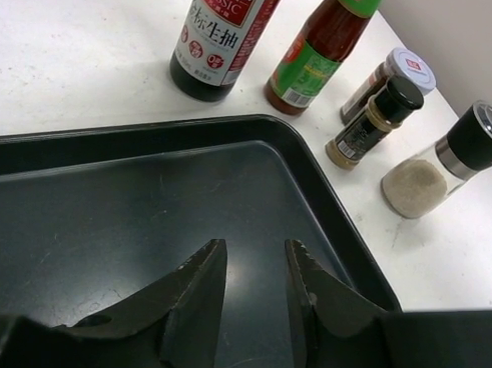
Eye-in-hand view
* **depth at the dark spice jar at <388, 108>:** 14.4 inches.
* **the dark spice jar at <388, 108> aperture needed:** 1.4 inches.
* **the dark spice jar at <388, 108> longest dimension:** 4.3 inches.
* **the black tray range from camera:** 10.4 inches.
